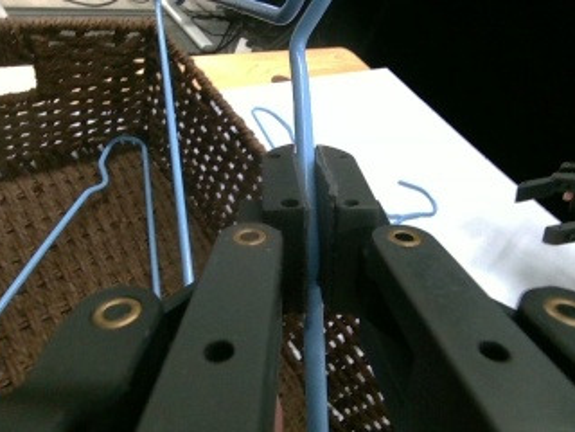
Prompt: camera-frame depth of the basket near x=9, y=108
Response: 10.7 in.

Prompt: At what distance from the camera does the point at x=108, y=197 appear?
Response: 12.7 in.

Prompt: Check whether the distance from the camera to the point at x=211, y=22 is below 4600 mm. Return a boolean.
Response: True

